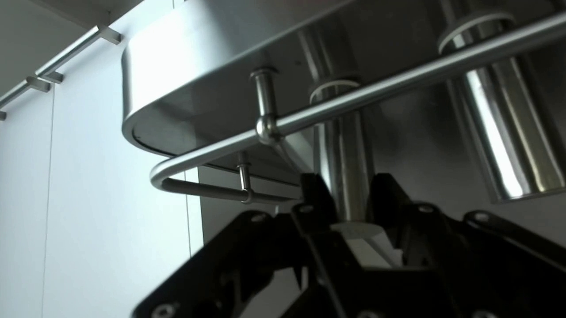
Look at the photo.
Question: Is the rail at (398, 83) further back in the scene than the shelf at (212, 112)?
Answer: no

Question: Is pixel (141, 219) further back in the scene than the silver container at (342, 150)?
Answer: yes

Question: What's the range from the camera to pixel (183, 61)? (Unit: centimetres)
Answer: 16.5 cm

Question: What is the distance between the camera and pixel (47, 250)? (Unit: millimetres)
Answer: 467 mm

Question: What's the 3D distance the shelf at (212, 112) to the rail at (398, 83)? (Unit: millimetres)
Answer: 108 mm

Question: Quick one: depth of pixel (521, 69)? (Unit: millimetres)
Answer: 142 mm

